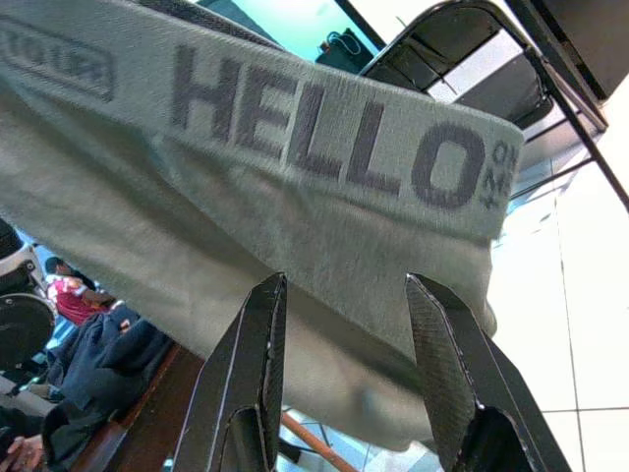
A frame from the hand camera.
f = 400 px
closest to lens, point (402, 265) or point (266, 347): point (266, 347)
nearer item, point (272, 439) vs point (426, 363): point (272, 439)
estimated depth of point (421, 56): 87.0 cm
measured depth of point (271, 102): 10.9 cm
